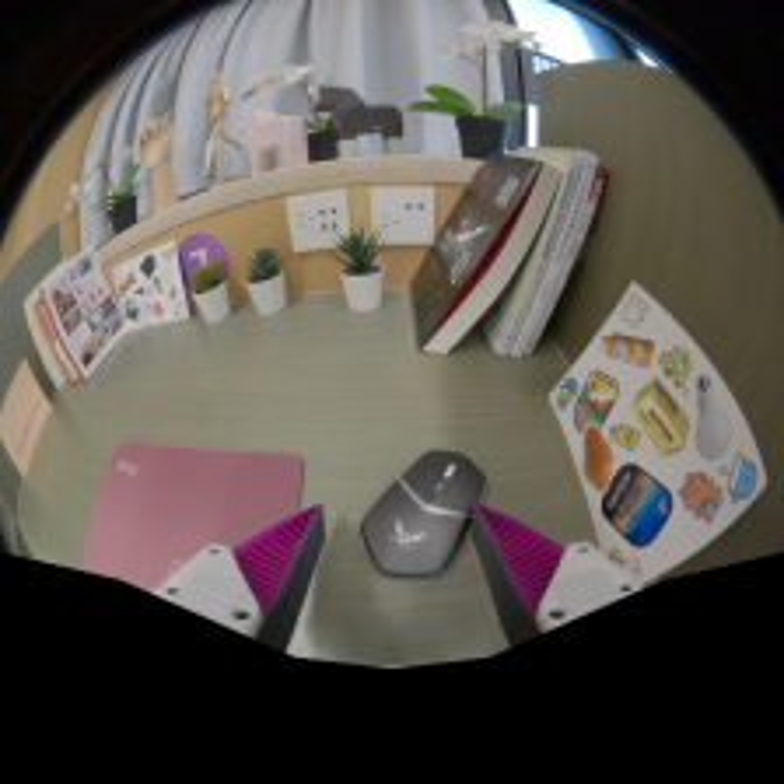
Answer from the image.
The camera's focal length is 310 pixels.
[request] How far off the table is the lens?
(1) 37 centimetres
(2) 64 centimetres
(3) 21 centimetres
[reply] 3
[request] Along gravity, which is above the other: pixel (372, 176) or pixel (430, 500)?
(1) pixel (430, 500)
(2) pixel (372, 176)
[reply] 2
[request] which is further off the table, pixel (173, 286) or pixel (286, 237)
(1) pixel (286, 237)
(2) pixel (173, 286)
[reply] 1
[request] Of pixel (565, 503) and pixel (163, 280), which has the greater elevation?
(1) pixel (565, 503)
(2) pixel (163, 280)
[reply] 2
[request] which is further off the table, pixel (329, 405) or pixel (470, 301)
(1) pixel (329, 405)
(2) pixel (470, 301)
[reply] 2
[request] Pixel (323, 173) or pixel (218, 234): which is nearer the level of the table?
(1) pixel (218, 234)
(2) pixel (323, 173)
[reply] 1
